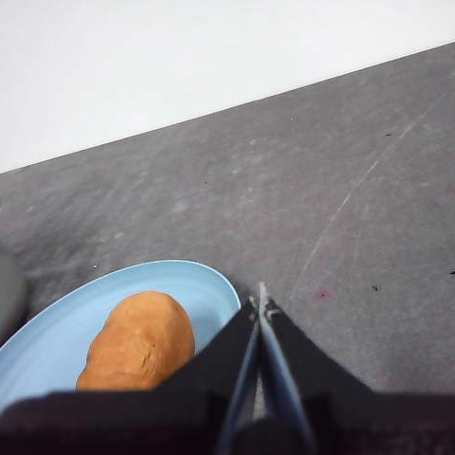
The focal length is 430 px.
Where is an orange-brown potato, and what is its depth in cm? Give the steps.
Pixel: (144, 341)
Edge pixels: (93, 341), (194, 339)
Span in pixels = sqrt((194 - 93)**2 + (341 - 339)**2) = 101 px
True span ~ 6.0 cm
Distance from the camera = focal length * true span / span in pixels = 430 * 6.0 / 101 = 25.5 cm
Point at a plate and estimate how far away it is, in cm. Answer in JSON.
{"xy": [41, 359], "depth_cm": 33.1}
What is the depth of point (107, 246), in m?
0.47
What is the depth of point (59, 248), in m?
0.50
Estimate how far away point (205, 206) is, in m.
0.48
